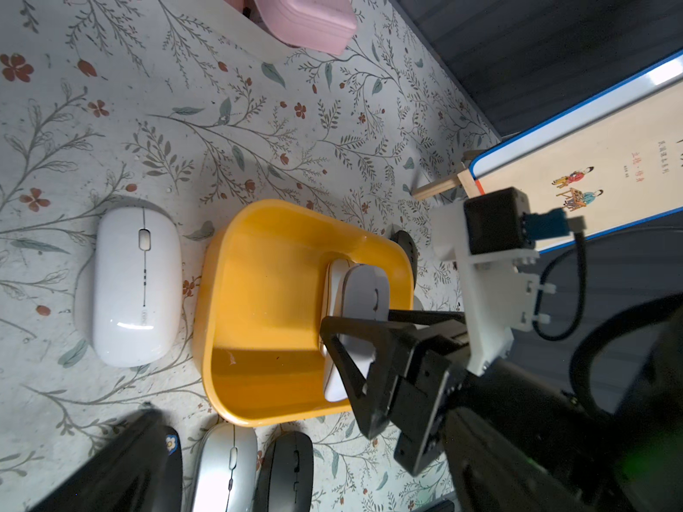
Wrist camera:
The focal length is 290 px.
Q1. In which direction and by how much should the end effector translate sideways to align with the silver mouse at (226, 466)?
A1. left by 6.3 centimetres

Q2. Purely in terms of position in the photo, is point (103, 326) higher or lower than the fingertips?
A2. higher

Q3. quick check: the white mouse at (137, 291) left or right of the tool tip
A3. left

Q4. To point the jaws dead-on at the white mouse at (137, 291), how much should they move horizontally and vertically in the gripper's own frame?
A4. left by 11.3 centimetres / down by 2.0 centimetres

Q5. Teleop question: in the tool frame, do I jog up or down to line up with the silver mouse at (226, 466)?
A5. down

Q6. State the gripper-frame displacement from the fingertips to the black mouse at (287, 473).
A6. left by 1.4 centimetres / down by 21.2 centimetres / forward by 10.1 centimetres

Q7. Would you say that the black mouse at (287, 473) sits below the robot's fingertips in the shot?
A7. yes

